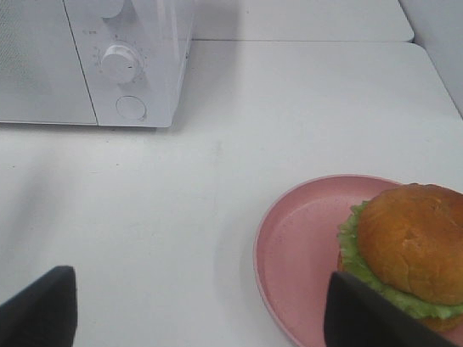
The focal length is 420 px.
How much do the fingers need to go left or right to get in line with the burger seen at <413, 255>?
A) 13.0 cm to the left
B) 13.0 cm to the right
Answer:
B
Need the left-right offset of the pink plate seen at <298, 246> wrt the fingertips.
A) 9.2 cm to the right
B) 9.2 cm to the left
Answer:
A
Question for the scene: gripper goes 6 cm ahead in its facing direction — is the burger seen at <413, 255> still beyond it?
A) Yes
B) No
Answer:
A
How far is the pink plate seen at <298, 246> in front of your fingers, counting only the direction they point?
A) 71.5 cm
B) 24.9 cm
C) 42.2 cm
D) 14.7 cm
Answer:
B
